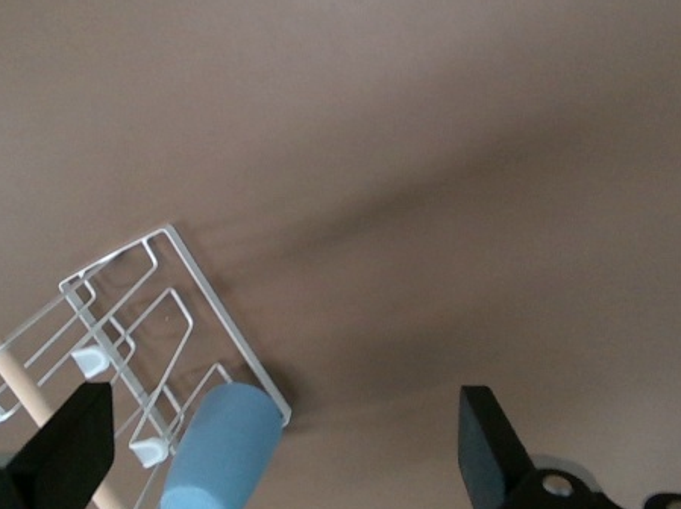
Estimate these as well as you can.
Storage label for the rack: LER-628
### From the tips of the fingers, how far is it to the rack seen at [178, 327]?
16.8 inches

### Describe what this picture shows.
A white wire rack holding a light blue cylindrical object sits on a plain brownish surface, with a pale rod beside it and black gripper fingers at the bottom edge.

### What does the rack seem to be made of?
It seems to be made of metal wire with a white coating.

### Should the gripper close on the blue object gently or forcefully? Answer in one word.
Gently

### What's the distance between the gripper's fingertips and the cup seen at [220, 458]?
12.6 inches

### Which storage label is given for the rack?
LER-628

